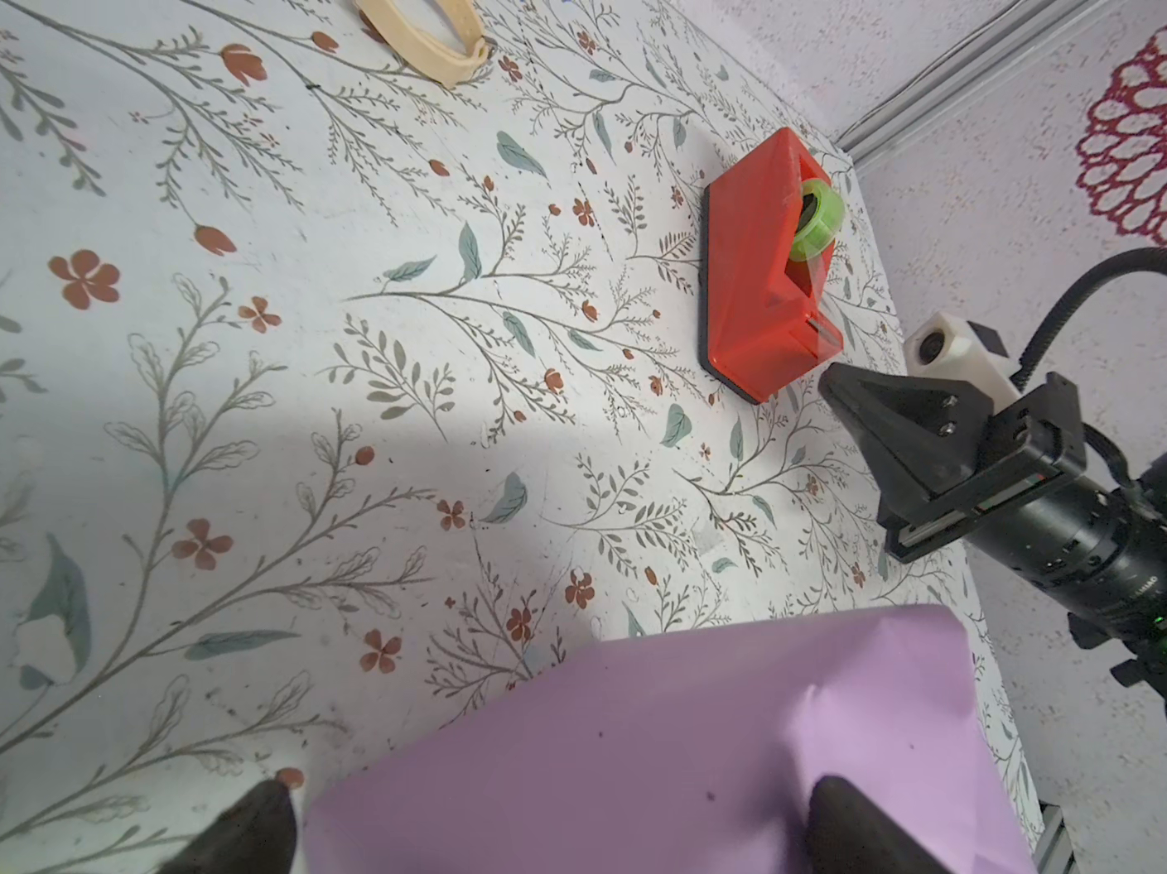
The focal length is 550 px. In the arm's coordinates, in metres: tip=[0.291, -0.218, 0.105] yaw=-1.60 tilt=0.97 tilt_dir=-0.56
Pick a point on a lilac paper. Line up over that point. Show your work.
Lilac paper: pixel (648, 833)
Spot straight below the gripper: (349, 759)
Offset right in the picture: about 0.009 m
Offset up in the picture: about -0.003 m
Picture right, in the arm's axes = (cos(yaw), sin(yaw)) = (cos(-1.60), sin(-1.60)) = (-0.029, -1.000)
Picture up, in the arm's axes = (-sin(yaw), cos(yaw)) = (1.000, -0.029)
Move = offset right * picture right + offset up * picture up = 0.009 * (-0.029, -1.000) + (-0.003) * (1.000, -0.029) = (-0.003, -0.009) m
New position = tip + move = (0.291, -0.218) + (-0.003, -0.009) = (0.288, -0.227) m
Distance to move = sqrt((-0.003)^2 + (-0.009)^2) = 0.009 m
Lined up already (within 0.02 m)? 0.009 < 0.02, so yes
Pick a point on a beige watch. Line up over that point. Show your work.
Beige watch: pixel (450, 67)
Spot straight below the gripper: (349, 759)
Offset right in the picture: about 0.012 m
Offset up in the picture: about 0.277 m
Picture right, in the arm's axes = (cos(yaw), sin(yaw)) = (cos(-1.60), sin(-1.60)) = (-0.029, -1.000)
Picture up, in the arm's axes = (-sin(yaw), cos(yaw)) = (1.000, -0.029)
Move = offset right * picture right + offset up * picture up = 0.012 * (-0.029, -1.000) + 0.277 * (1.000, -0.029) = (0.277, -0.020) m
New position = tip + move = (0.291, -0.218) + (0.277, -0.020) = (0.568, -0.238) m
Distance to move = sqrt(0.277^2 + (-0.020)^2) = 0.278 m
Lined up already (within 0.02 m)? 0.278 >= 0.02, so no
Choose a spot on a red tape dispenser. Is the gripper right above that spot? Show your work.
Red tape dispenser: pixel (770, 208)
Spot straight below the gripper: (349, 759)
Offset right in the picture: about 0.215 m
Offset up in the picture: about 0.286 m
Picture right, in the arm's axes = (cos(yaw), sin(yaw)) = (cos(-1.60), sin(-1.60)) = (-0.029, -1.000)
Picture up, in the arm's axes = (-sin(yaw), cos(yaw)) = (1.000, -0.029)
Move = offset right * picture right + offset up * picture up = 0.215 * (-0.029, -1.000) + 0.286 * (1.000, -0.029) = (0.280, -0.223) m
New position = tip + move = (0.291, -0.218) + (0.280, -0.223) = (0.571, -0.441) m
Distance to move = sqrt(0.280^2 + (-0.223)^2) = 0.358 m
Lined up (within 0.02 m)? 0.358 >= 0.02, so no
